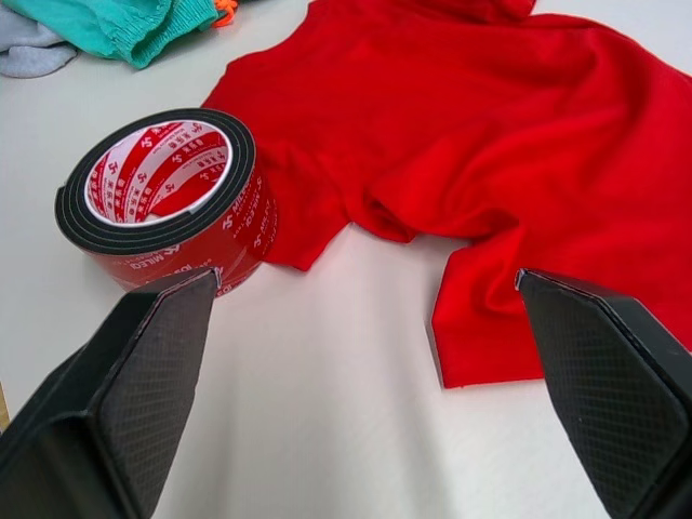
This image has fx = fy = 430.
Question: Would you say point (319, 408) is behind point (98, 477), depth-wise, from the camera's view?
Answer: yes

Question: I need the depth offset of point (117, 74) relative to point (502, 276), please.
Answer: 181 millimetres

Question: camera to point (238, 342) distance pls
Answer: 211 millimetres

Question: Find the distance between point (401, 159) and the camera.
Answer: 263 millimetres

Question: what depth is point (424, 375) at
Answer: 186 millimetres

